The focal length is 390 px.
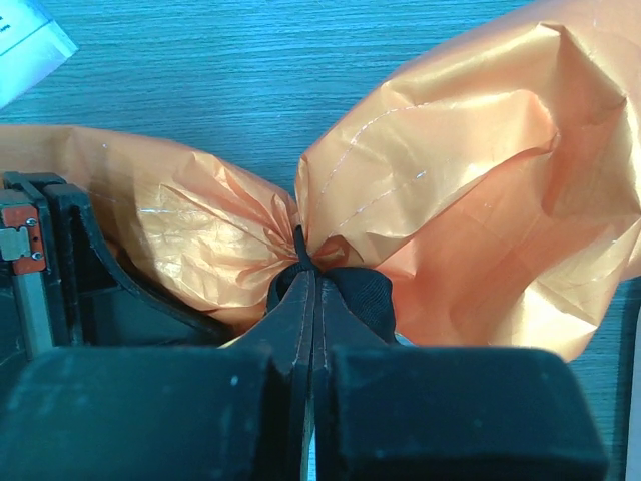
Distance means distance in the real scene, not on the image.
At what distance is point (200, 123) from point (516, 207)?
20.0 centimetres

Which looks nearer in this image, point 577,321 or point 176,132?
point 577,321

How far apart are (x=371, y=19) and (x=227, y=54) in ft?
0.319

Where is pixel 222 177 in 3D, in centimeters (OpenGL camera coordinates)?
(-4.3, 2.7, -16.8)

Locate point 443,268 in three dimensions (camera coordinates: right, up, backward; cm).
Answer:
(4.6, -1.1, -14.8)

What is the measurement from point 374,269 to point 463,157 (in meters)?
0.048

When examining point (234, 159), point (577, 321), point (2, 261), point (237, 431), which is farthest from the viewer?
point (234, 159)

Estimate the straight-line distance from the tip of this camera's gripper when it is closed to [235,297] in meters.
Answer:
0.041

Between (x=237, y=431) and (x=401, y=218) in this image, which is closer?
(x=237, y=431)

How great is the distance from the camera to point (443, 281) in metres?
0.149

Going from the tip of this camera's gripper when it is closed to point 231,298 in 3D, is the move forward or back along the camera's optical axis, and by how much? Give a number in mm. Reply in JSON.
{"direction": "forward", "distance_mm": 22}

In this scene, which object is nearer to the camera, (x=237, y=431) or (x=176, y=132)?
(x=237, y=431)

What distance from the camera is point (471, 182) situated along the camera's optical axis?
5.00 inches

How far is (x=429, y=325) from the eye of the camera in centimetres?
15.1

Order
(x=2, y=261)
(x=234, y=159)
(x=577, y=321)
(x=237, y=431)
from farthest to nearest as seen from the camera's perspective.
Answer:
1. (x=234, y=159)
2. (x=577, y=321)
3. (x=2, y=261)
4. (x=237, y=431)

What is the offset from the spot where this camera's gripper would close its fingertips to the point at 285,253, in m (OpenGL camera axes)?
(-0.012, 0.013, -0.015)

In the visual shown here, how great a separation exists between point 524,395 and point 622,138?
11.9cm

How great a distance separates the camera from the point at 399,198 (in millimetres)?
132

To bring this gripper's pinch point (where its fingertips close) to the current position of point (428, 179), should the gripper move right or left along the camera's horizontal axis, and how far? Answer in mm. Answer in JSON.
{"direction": "right", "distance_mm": 38}

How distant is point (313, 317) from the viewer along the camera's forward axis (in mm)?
102

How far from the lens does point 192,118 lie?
0.256 m

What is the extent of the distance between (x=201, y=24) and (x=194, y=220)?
0.544 ft

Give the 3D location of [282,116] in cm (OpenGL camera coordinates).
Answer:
(-2.5, 8.0, -25.5)

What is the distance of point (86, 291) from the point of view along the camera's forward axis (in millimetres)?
142

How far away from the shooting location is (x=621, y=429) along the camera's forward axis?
0.243 metres

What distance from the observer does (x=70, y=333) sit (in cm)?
13.1

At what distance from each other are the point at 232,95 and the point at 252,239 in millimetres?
135
